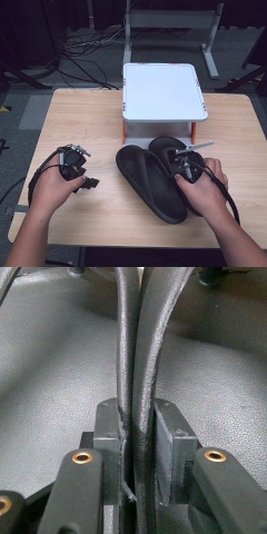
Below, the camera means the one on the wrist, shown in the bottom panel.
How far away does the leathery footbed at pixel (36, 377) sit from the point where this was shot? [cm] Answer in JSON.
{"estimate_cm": 15.1}
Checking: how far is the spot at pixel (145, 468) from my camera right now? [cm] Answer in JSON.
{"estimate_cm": 8.5}
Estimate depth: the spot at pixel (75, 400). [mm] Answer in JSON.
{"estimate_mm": 144}
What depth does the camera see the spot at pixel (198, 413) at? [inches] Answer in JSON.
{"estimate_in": 5.1}
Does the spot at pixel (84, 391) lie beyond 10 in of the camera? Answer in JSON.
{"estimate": false}
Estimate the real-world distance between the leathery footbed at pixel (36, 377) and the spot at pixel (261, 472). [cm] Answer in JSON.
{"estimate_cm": 13.5}
